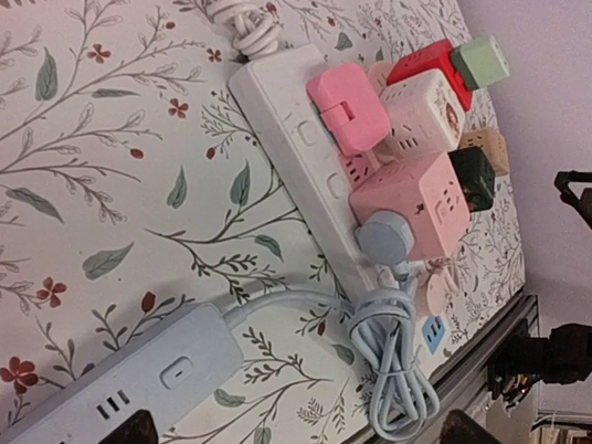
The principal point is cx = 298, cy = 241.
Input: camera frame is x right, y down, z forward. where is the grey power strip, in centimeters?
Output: (-6.5, 6.4, 16.8)
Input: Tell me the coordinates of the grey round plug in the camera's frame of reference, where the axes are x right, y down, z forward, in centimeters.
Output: (5.7, -0.2, 24.0)
